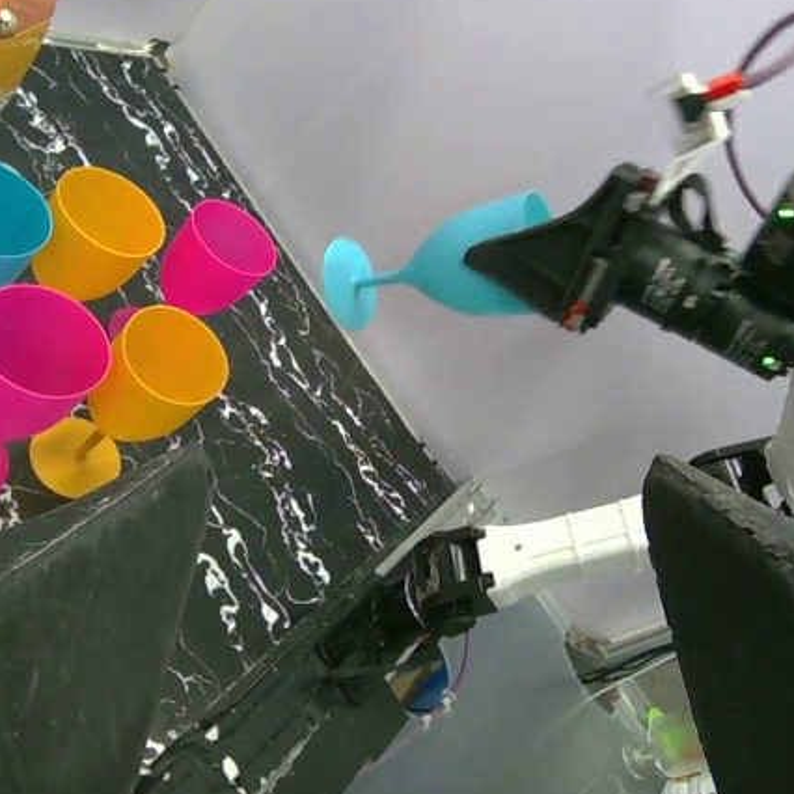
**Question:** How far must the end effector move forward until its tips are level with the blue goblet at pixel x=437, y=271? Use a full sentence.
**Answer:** Ignoring sideways offset, the blue goblet at pixel x=437, y=271 is ahead of the fingertips along the approach axis by 29.3 cm.

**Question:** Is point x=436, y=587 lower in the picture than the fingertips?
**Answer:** Yes.

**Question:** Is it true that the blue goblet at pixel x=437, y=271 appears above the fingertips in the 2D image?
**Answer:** Yes.

